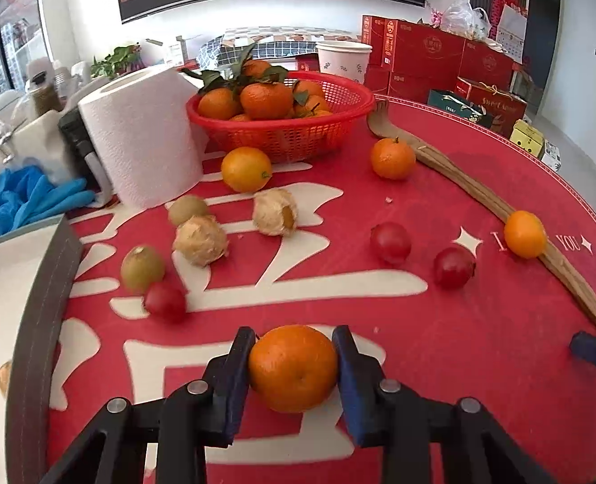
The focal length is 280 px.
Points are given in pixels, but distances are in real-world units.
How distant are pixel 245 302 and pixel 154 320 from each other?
0.053 m

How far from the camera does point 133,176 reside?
0.174m

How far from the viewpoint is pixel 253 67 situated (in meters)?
0.204

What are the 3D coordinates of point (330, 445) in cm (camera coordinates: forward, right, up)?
(9.3, 1.4, -8.5)

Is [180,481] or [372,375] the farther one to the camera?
[372,375]

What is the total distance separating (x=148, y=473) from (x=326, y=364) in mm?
100

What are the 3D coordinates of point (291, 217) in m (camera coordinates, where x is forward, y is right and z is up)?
(0.158, -0.003, 0.014)

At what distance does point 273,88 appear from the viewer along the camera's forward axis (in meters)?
0.189

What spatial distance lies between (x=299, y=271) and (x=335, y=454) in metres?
0.098

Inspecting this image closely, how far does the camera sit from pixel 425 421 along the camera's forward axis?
5.7 centimetres

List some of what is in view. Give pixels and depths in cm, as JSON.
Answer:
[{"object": "round orange tangerine", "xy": [294, 373], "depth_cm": 8.8}, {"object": "red round table", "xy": [455, 363], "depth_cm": 11.5}]

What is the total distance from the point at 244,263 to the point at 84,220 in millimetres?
167

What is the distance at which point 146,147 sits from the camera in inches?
6.50

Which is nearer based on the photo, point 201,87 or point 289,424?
point 289,424

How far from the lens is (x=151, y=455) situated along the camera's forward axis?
0.084 metres

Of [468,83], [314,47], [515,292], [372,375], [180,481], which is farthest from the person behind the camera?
[314,47]

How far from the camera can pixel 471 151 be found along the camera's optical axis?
26.8cm

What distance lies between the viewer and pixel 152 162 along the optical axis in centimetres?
17.5
